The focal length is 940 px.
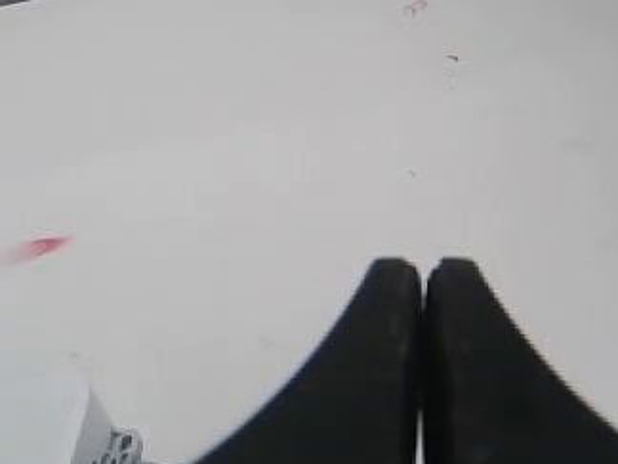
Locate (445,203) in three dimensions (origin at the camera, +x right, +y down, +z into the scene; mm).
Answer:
(60, -12, 412)

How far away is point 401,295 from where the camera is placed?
105mm

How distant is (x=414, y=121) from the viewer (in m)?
0.464

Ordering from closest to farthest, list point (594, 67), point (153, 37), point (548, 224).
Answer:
point (548, 224), point (594, 67), point (153, 37)

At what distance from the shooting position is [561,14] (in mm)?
512

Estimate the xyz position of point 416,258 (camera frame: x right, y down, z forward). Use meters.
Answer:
(0.045, 0.011, 0.392)

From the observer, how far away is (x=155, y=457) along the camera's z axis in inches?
13.73

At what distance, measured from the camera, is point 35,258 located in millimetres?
450

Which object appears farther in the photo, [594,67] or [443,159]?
[594,67]

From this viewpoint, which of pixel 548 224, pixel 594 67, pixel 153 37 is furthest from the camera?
pixel 153 37

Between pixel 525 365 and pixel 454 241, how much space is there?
1.007 feet

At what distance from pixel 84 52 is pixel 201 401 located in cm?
31.0

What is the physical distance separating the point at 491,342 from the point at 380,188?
339mm

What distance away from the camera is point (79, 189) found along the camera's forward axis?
485 millimetres

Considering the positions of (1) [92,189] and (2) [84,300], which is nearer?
(2) [84,300]

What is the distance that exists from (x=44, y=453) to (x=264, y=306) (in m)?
0.101

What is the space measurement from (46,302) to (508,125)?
8.76 inches

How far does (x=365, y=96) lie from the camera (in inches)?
19.37

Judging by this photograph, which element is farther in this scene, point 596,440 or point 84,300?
point 84,300

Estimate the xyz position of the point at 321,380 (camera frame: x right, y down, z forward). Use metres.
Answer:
(0.001, 0.013, 0.088)

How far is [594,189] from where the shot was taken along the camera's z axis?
1.305 feet

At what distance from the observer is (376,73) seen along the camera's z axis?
50.6 centimetres

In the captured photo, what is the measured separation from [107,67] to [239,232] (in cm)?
19.8
